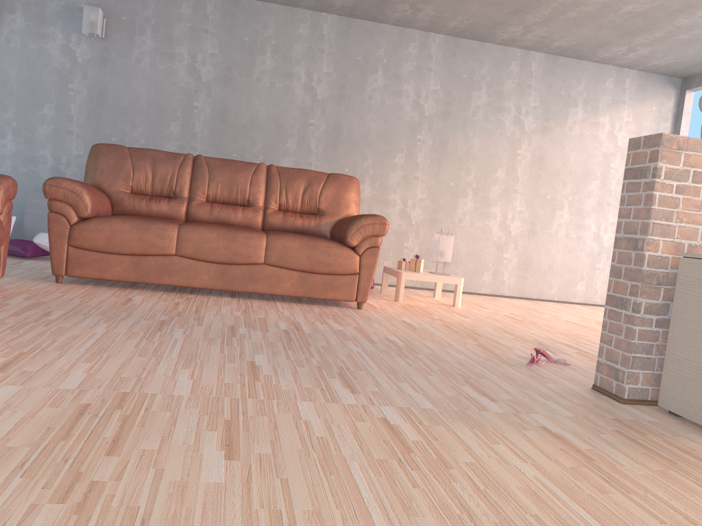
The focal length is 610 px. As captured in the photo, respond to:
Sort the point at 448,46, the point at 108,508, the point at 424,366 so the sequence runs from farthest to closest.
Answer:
the point at 448,46 > the point at 424,366 > the point at 108,508

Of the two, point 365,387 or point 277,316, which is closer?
point 365,387

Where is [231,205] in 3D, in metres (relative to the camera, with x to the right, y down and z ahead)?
(-0.91, -0.44, 4.62)

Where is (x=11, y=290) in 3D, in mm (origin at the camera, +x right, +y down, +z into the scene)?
(-1863, 149, 3341)

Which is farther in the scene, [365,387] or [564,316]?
[564,316]

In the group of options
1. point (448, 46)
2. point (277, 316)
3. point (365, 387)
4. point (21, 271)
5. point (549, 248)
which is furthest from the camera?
point (549, 248)

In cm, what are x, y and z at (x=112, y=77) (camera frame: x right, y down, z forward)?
(-209, -162, 531)

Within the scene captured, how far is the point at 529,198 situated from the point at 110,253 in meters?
4.11

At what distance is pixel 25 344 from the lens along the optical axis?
2.24 meters

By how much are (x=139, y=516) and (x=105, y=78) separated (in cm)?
499

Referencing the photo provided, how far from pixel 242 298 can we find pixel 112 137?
7.75 ft

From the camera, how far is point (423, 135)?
5.89m

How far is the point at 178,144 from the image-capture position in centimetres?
546

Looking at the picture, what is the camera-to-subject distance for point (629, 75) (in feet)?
20.5

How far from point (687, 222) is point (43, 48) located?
5.12m

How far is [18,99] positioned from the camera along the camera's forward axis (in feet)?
17.0

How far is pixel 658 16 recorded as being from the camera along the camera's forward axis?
480cm

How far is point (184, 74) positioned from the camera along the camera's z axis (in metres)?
5.42

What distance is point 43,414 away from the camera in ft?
5.14

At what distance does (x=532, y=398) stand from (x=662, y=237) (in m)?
0.81

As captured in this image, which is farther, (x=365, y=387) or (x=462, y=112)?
(x=462, y=112)

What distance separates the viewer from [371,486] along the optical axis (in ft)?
4.47

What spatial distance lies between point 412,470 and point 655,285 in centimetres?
142
